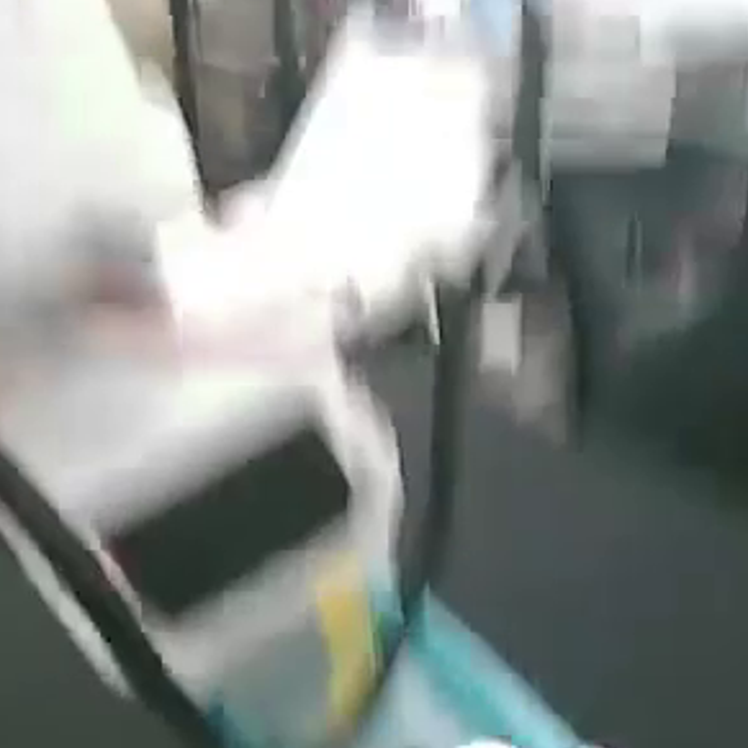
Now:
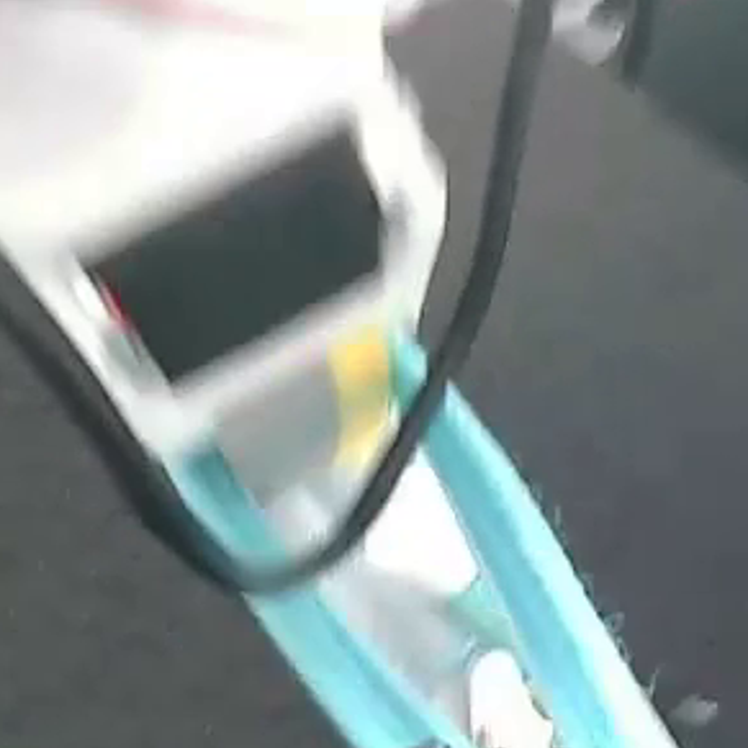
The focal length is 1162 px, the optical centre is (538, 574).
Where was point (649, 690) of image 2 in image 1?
out of view
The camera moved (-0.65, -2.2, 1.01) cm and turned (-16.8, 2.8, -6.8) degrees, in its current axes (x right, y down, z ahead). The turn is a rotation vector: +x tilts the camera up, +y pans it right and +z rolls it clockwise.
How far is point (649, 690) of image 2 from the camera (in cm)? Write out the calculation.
In image 1: out of view, so can't triangulate
Estimated depth ≈ 35.8 cm
